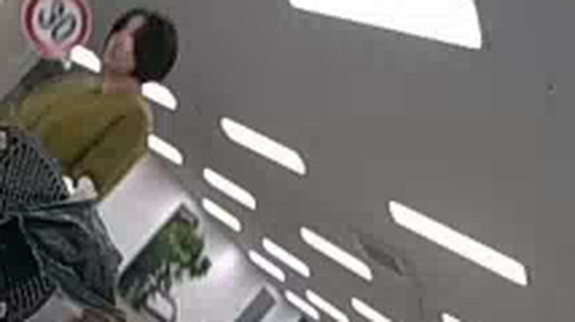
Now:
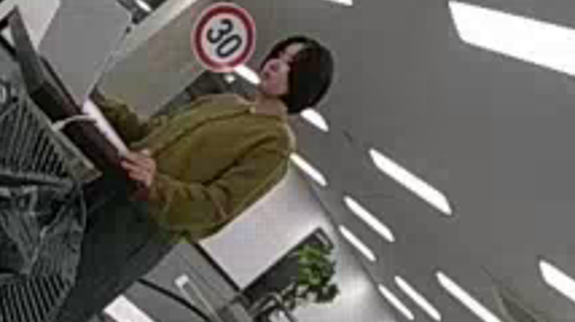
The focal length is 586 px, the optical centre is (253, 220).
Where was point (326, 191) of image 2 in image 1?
[182, 169]
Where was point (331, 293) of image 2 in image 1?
[204, 267]
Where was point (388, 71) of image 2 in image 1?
[228, 41]
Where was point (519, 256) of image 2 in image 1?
[371, 202]
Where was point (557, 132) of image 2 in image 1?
[388, 83]
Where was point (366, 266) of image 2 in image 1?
[234, 236]
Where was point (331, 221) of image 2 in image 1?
[193, 196]
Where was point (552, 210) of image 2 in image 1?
[393, 155]
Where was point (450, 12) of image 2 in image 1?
out of view
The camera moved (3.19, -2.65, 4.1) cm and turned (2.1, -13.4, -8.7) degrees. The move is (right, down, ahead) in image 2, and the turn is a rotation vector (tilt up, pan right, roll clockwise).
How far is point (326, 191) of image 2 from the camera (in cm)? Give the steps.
Same point in image 1: (182, 169)
Lens distortion: small
Without the rotation = (182, 169) rotated by (-2.1, 13.4, 8.7) degrees = (326, 191)
Shift in x = 326 − 326 = 0 px, too small to triangulate
Depth ≈ 804.4 cm
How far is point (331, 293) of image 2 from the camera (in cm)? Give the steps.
Same point in image 1: (204, 267)
Lens distortion: small
Without the rotation = (204, 267) rotated by (-2.1, 13.4, 8.7) degrees = (333, 292)
Shift in x = 333 − 331 = 2 px, too small to triangulate
Depth ≈ 803.2 cm
